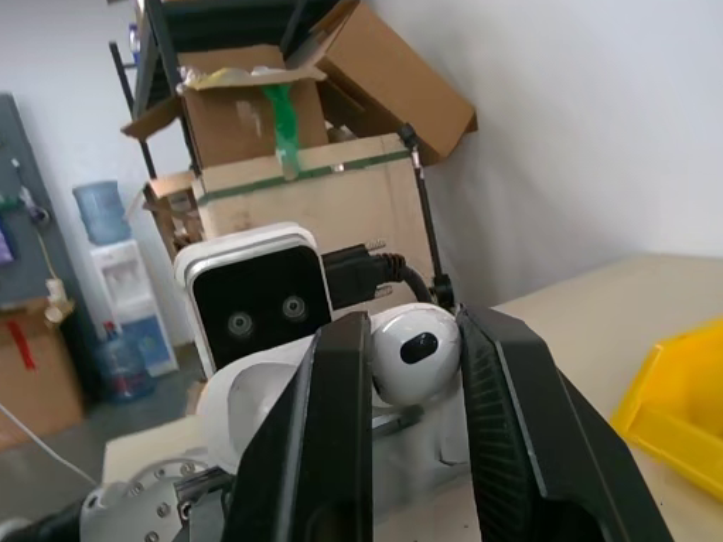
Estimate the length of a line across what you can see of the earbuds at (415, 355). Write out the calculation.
Physical size ≈ 1.7 cm
Endpoints: (415, 304), (415, 404)
Size in pixels = 404 − 304 = 100 px
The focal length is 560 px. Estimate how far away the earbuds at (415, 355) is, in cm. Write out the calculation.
Distance = focal length × physical size ÷ size in pixels = 560 × 1.7 ÷ 100 = 9.5 cm
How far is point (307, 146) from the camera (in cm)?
101.9
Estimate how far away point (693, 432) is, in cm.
32.0
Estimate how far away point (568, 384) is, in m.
0.07
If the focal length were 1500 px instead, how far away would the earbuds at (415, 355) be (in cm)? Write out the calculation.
Distance = focal length × physical size ÷ size in pixels = 1500 × 1.7 ÷ 100 = 25.5 cm
